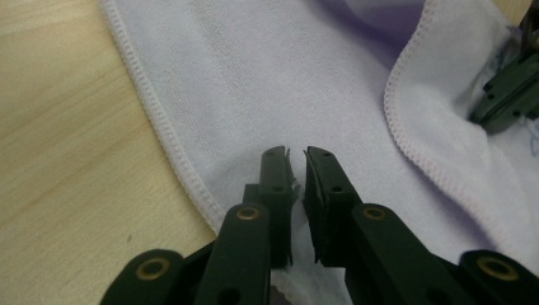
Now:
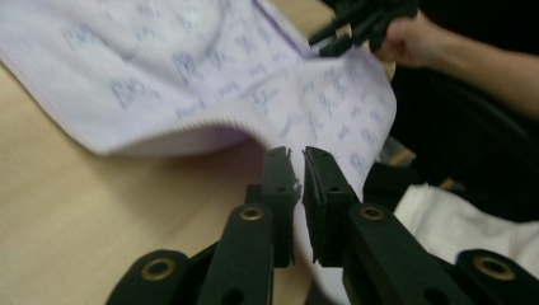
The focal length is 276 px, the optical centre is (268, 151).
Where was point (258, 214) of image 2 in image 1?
on the gripper
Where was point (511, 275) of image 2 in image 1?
on the gripper
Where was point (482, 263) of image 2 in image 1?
on the gripper
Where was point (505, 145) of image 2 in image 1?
out of view
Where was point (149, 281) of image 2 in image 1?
on the gripper
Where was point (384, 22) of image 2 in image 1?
out of view
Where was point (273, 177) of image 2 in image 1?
on the gripper
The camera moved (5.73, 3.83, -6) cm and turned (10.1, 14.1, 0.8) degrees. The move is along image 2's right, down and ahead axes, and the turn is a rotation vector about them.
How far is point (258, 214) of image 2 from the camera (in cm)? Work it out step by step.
Match in image 1: it moves with the camera, so can't triangulate
Depth by eye ~ 7.0 cm
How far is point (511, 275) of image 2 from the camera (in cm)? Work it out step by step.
Match in image 1: it moves with the camera, so can't triangulate
Depth by eye ~ 5.1 cm
